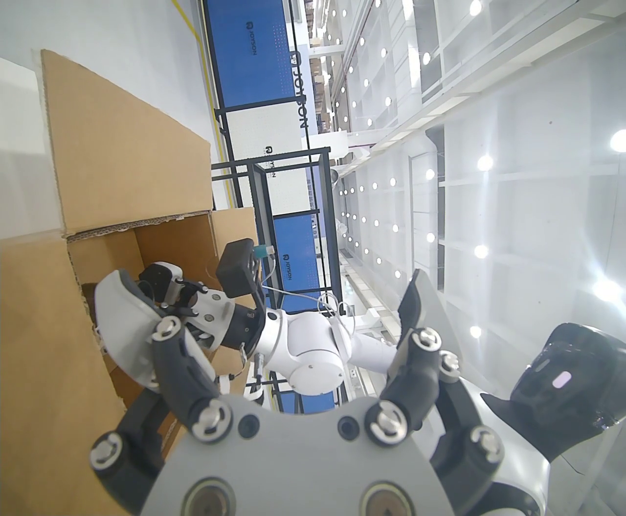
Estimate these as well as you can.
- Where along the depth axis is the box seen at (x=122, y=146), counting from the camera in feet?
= 0.6
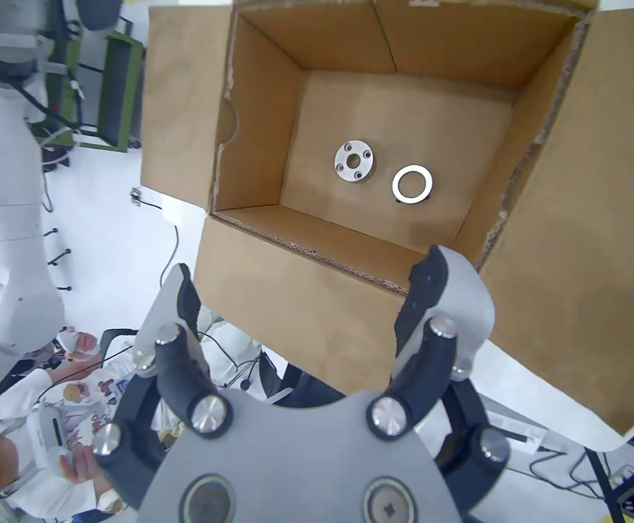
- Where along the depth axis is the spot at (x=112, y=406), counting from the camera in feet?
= 2.2
